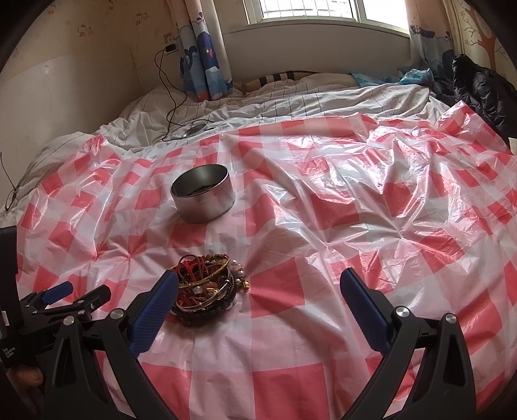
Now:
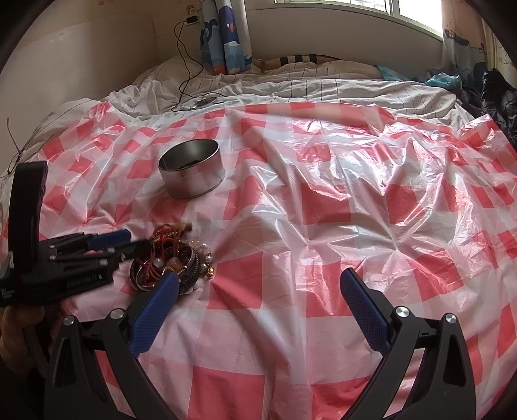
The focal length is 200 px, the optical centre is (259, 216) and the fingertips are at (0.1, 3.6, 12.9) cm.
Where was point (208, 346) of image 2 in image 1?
[265, 349]
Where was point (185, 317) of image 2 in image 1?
[232, 330]
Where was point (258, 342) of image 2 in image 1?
[309, 334]
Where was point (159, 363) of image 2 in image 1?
[216, 379]
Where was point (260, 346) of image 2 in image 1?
[312, 337]
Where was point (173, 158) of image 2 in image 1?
[182, 185]
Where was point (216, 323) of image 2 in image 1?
[265, 328]
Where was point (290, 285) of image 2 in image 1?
[327, 278]
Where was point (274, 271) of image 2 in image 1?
[310, 270]
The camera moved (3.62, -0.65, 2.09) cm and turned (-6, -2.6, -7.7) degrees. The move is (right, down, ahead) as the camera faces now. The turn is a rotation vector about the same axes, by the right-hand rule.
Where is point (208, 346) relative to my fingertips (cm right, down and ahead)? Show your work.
In image 1: (265, 349)
Lens distortion: too large to triangulate
Depth by eye: about 12.9 cm
Right of the camera: about -4.1 cm
Down from the camera: about 10.3 cm
From the fingertips = (right, down, depth) - fingertips = (-4.1, 10.3, 12.9) - (0.1, 3.6, 12.9) = (-4.2, 6.7, 0.0) cm
If I closed now, would that point be between the fingertips? no
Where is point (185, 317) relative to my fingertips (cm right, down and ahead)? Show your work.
In image 1: (232, 330)
Lens distortion: too large to triangulate
Depth by eye: about 15.4 cm
Right of the camera: about -6.7 cm
Down from the camera: about 9.0 cm
From the fingertips = (right, down, depth) - fingertips = (-6.7, 9.0, 15.4) - (0.1, 3.6, 12.9) = (-6.8, 5.4, 2.5) cm
If I closed now, would that point be between the fingertips? no
